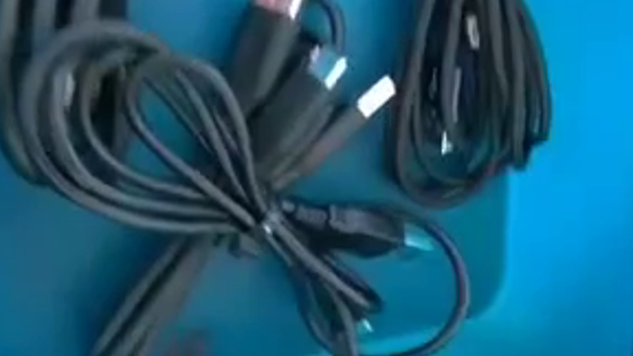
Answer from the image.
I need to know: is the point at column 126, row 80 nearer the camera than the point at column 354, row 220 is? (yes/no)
yes
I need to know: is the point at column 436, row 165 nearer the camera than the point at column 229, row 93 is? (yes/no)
no
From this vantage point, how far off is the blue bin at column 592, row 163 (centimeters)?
approximately 20.6 cm
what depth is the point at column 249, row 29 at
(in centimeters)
approximately 18.2 cm
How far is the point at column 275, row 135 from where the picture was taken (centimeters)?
approximately 18.2 cm
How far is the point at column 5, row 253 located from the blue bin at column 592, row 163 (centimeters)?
approximately 16.1 cm
